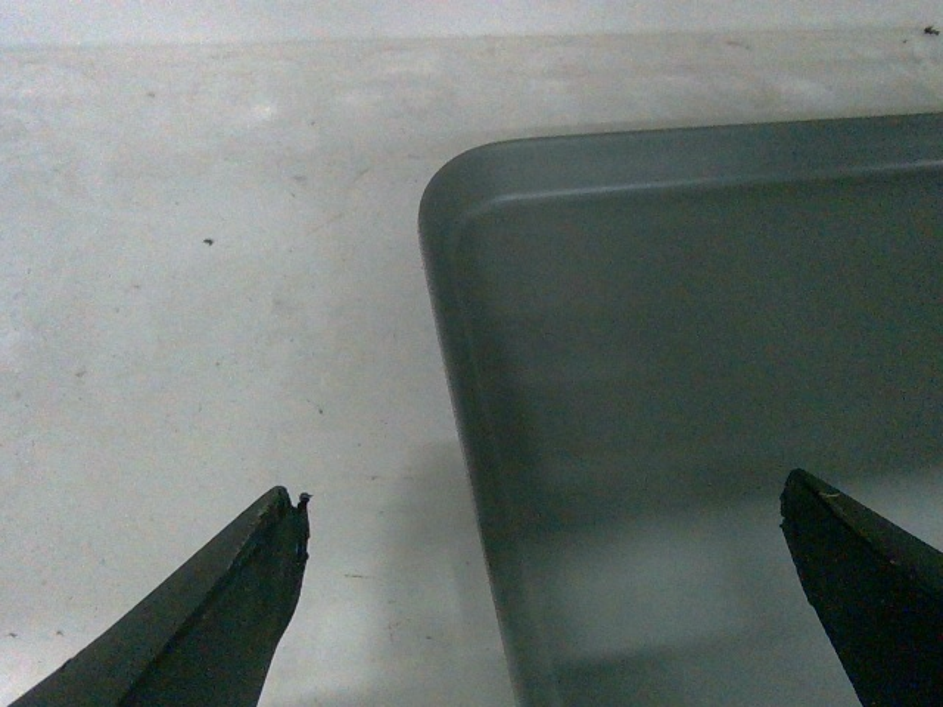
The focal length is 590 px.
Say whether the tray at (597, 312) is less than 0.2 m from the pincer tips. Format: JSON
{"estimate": true}
